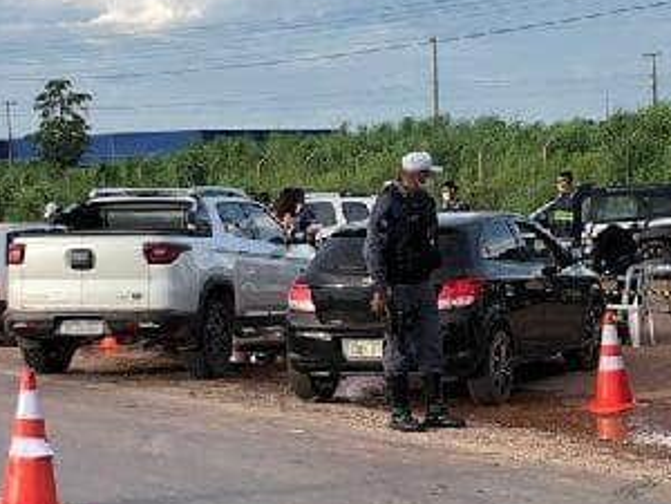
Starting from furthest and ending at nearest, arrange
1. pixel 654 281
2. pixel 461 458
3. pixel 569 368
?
pixel 654 281 → pixel 569 368 → pixel 461 458

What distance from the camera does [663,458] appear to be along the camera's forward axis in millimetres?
11791

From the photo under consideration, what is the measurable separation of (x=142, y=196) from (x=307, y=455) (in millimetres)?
7444

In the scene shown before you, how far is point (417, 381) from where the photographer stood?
15077 mm

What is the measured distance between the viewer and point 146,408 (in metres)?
14.9

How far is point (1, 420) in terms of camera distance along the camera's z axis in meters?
14.0

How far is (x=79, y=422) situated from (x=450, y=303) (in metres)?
3.12

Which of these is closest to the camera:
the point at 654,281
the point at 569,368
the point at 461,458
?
the point at 461,458

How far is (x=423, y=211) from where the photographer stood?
12.8 m

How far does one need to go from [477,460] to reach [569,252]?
5.54 meters

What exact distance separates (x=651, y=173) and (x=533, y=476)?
35.0m

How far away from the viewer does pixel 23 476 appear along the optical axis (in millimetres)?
9510

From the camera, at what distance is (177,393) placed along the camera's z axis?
16373 millimetres

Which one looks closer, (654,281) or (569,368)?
(569,368)

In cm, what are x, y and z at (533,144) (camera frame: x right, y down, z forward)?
(554, -300, 5119)

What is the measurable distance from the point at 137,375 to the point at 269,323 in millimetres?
1436

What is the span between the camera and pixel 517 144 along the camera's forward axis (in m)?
52.1

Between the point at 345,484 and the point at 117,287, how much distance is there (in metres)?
7.01

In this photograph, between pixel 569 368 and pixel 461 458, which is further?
pixel 569 368

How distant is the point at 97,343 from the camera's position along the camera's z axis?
19439 millimetres

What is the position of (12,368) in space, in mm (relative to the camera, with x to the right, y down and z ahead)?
(-3353, 1210, 19131)

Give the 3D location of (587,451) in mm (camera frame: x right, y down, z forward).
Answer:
(1676, 1326, 12155)
